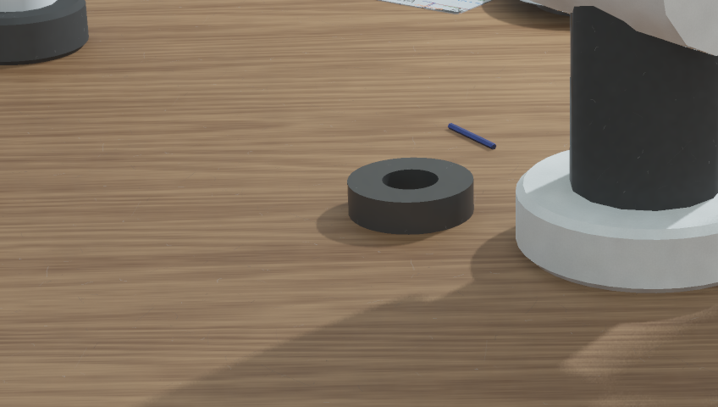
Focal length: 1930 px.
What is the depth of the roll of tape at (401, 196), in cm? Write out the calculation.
True size ≈ 7.0 cm
Edge pixels: (348, 196), (473, 196)
Size in pixels = 473 − 348 = 125 px
Depth = focal length × true size / size in pixels = 1930 × 7.0 / 125 = 108.1 cm
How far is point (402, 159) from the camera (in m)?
1.118
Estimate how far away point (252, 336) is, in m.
0.948
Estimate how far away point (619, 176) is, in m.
0.987
